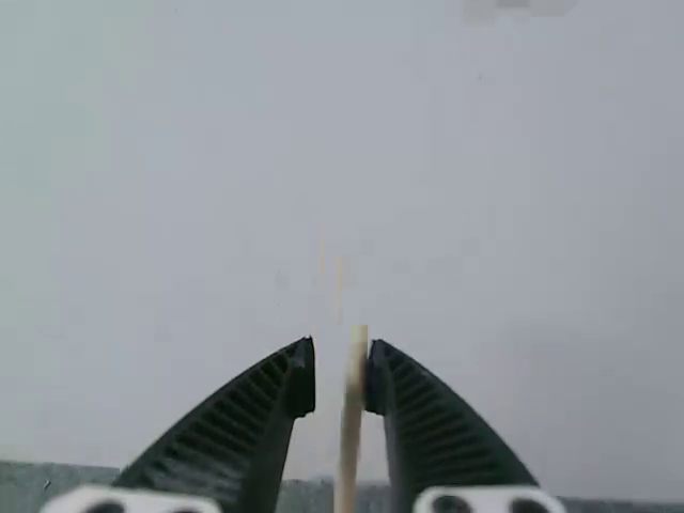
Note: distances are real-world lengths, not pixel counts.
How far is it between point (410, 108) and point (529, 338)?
0.18 m

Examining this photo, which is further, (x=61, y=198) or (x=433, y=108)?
(x=61, y=198)

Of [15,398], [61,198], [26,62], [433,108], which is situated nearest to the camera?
[433,108]

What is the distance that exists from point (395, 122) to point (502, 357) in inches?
7.22

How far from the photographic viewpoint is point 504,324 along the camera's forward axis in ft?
1.08

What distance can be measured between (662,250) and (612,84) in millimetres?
106

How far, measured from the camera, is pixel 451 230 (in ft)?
0.99

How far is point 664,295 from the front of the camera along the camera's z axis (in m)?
0.30

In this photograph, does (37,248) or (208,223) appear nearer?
(208,223)

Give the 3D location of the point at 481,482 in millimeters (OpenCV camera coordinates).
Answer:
(21, 37, 80)

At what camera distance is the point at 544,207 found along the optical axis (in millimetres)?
281

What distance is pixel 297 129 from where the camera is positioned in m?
0.29

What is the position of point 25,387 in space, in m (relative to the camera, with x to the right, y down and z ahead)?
(-0.330, 0.131, 0.484)

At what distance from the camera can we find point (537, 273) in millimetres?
305

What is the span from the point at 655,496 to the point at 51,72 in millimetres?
518

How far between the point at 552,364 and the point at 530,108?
0.18 metres

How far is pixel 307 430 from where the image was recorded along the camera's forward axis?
0.42 meters

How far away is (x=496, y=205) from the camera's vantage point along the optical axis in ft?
0.94

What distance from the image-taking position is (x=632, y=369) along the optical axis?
327 mm

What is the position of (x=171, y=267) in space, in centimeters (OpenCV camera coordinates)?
(-13.7, 0.8, 36.5)

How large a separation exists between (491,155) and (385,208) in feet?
0.23

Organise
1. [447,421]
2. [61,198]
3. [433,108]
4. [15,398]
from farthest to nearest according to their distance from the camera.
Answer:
[15,398] > [61,198] > [433,108] > [447,421]

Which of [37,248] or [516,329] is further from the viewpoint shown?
[37,248]
